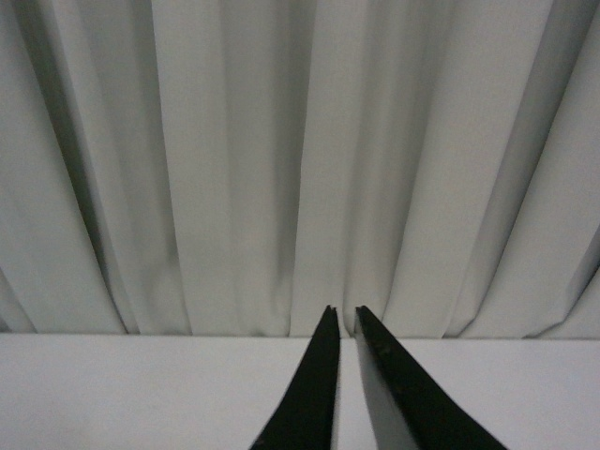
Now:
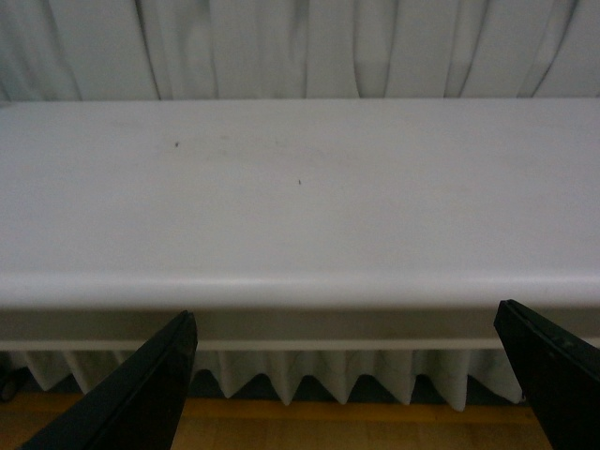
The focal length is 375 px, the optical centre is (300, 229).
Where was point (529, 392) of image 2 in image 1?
on the gripper
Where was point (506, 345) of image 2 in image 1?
on the gripper
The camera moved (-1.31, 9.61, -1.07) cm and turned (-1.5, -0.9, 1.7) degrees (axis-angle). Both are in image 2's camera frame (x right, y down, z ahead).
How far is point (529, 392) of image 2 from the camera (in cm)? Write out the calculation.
In image 1: it moves with the camera, so can't triangulate
Depth by eye ≈ 9.0 cm
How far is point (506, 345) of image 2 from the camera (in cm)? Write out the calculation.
In image 1: it moves with the camera, so can't triangulate
Depth by eye ≈ 9.7 cm
